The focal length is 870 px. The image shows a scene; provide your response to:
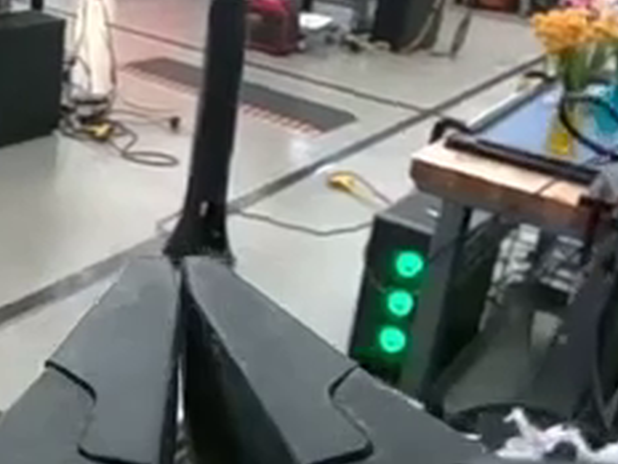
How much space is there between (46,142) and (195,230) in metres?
1.220

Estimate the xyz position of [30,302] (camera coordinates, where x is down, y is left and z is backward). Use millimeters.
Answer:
(228, 864, -2619)

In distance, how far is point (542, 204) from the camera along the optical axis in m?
1.779

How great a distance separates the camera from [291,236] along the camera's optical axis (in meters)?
3.347

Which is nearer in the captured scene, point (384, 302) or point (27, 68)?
point (384, 302)

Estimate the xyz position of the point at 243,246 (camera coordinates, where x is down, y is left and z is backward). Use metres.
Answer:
(0.053, 0.246, -3.212)

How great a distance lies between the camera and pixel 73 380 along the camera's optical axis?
71mm

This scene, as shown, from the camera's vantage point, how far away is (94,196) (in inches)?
133.87

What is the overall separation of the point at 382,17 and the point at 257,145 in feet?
7.790

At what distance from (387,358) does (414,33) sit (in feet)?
13.132

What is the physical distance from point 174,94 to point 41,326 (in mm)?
2436

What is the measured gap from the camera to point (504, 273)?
278.0 cm

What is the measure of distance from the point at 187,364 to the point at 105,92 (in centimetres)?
432.4

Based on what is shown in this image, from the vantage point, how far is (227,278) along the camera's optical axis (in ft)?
0.320

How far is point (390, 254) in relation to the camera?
8.092 feet

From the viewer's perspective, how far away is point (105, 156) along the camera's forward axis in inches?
149.28

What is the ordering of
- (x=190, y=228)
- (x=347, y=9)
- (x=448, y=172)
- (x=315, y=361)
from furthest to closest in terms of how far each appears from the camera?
1. (x=347, y=9)
2. (x=190, y=228)
3. (x=448, y=172)
4. (x=315, y=361)

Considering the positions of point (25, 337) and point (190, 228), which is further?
point (190, 228)

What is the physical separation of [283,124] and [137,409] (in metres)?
4.458

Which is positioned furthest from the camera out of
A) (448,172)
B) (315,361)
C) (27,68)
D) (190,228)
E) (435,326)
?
(27,68)

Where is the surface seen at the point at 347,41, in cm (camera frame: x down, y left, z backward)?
(-131.6, -25.2, -608.8)

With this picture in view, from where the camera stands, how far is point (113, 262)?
9.675 ft
